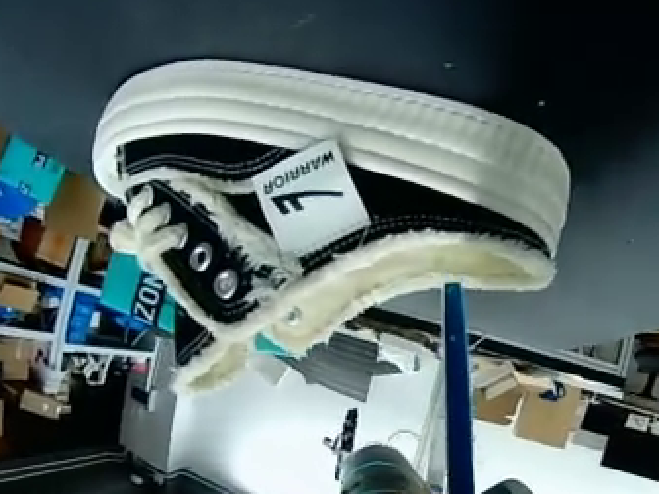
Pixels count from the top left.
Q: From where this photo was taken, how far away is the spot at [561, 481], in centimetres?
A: Roughly 247.9 centimetres.
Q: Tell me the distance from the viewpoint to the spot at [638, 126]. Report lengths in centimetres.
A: The spot at [638, 126] sits about 10.3 centimetres away.
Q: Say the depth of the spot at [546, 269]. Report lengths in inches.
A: It's roughly 5.5 inches from the lens.
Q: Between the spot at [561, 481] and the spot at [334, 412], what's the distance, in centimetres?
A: Around 203.7 centimetres.
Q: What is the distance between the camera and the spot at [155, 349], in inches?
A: Its depth is about 148.7 inches.
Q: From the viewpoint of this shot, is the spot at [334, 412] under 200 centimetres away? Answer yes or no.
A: No
